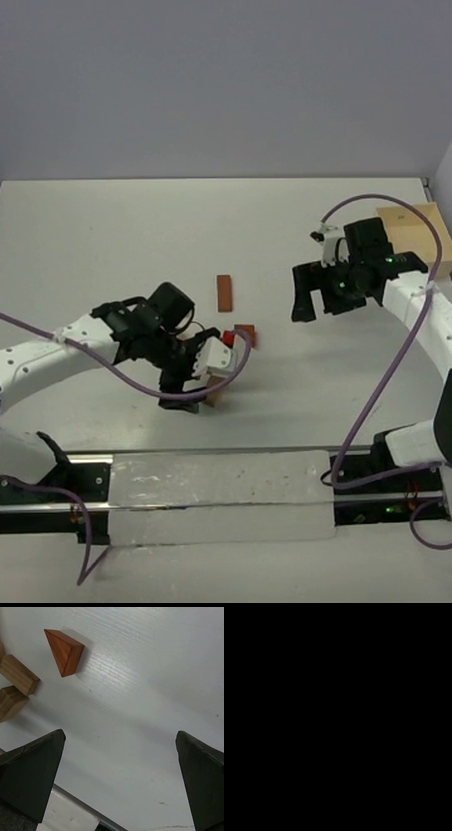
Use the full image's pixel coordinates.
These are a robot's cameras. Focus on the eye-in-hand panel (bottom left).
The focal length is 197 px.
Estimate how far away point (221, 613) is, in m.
0.195
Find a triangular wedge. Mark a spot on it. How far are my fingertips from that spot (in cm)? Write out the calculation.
Where the fingertips would meet: at (119, 734), depth ≈ 14.9 cm
Triangular wedge: at (65, 652), depth ≈ 23.0 cm
Ahead = object depth - fingertip depth = 23.0 - 14.9 = 8.1 cm
Right of the fingertips ≈ -6.6 cm
Down from the fingertips ≈ -8.6 cm
Straight-line distance = √(ahead² + right² + down²) = √(8.1² + (-6.6)² + (-8.6)²) = 13.5 cm
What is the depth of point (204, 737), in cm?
24.0
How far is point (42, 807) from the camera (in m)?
0.113
